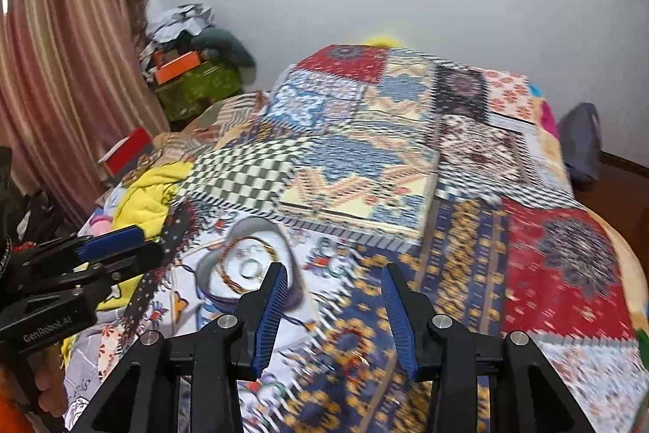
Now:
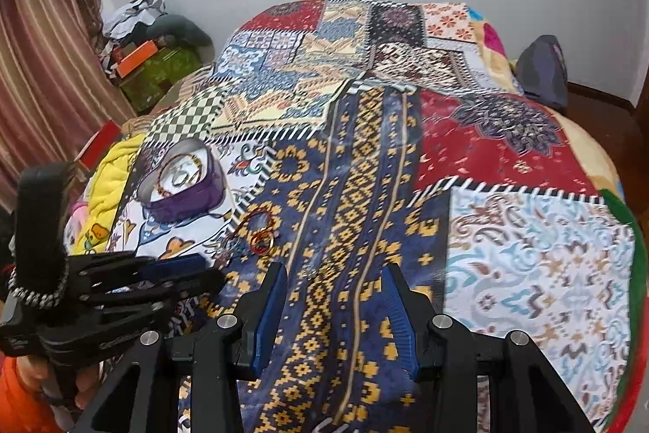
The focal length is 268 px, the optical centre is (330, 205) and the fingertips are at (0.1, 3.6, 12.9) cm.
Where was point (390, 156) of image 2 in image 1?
[478, 284]
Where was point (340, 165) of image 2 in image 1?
[431, 286]
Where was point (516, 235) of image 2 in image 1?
[578, 390]
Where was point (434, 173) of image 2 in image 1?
[522, 319]
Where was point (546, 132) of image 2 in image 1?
[607, 270]
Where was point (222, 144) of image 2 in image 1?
[293, 227]
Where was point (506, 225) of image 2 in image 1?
[573, 381]
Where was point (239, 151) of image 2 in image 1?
[316, 242]
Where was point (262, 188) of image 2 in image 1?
[347, 299]
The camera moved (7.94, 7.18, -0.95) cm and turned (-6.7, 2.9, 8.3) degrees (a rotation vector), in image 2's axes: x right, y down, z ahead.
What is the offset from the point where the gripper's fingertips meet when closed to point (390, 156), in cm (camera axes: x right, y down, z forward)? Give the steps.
Same point in image 1: (478, 284)
Lens distortion: too large to triangulate
Depth ≈ 23.4 cm
Right of the camera ≈ 5.4 cm
Down from the camera ≈ -4.4 cm
From the fingertips = (right, down, depth) − fingertips = (5.4, -4.4, 23.4) − (0.1, 3.6, 12.9) = (5.3, -8.0, 10.5) cm
Is that point where the fingertips would close? no
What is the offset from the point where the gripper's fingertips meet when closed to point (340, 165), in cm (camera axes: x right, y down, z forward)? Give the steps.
Same point in image 1: (431, 286)
Lens distortion: too large to triangulate
Depth ≈ 24.7 cm
Right of the camera = (x − centre x) × depth ÷ focal length = (340 − 330) × 24.7 ÷ 268 = 0.9 cm
Down from the camera = (y − centre y) × depth ÷ focal length = (165 − 205) × 24.7 ÷ 268 = -3.7 cm
From the fingertips = (right, down, depth) − fingertips = (0.9, -3.7, 24.7) − (0.1, 3.6, 12.9) = (0.8, -7.3, 11.8) cm
Is that point where the fingertips would close? no
